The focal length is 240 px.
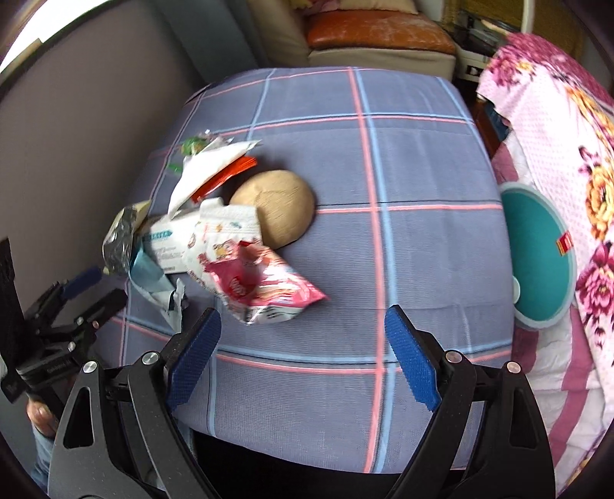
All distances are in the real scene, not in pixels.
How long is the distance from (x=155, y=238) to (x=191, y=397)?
0.194m

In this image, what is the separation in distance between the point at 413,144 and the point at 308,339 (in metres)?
0.264

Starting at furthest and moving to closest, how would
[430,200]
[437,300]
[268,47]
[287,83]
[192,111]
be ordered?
1. [268,47]
2. [192,111]
3. [287,83]
4. [430,200]
5. [437,300]

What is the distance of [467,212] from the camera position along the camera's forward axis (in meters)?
0.215

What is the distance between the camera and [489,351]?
16.1 centimetres

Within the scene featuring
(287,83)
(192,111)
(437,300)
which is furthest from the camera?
(192,111)

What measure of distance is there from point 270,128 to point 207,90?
286mm

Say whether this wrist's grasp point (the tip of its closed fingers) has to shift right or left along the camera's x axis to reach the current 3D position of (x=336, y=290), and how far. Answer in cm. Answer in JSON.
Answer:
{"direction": "right", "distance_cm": 3.0}

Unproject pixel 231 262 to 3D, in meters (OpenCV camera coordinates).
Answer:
(-0.052, 0.011, 0.166)

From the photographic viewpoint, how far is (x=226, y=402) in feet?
0.647

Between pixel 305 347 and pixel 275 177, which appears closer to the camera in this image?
pixel 305 347

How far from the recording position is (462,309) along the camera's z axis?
0.602 feet

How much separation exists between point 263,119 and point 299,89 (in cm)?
9.8

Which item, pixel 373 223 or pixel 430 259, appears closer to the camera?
pixel 430 259

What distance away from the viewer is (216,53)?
1.805 feet

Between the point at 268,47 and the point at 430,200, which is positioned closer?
the point at 430,200

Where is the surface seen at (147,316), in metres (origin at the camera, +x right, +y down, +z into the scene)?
(-0.205, 0.091, 0.253)

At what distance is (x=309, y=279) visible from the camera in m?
0.228

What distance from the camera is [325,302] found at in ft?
0.711

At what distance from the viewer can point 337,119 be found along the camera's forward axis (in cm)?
30.2

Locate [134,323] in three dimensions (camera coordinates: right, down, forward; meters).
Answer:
(-0.234, 0.106, 0.255)

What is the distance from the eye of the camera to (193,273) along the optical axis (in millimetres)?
237

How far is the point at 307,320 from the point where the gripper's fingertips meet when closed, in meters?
0.091

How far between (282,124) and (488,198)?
301mm

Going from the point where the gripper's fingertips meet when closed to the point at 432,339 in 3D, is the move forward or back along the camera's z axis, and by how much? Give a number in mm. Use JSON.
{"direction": "back", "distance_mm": 50}

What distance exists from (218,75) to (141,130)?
0.345m

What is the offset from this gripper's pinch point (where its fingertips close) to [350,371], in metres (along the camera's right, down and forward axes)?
(0.042, 0.076, 0.061)
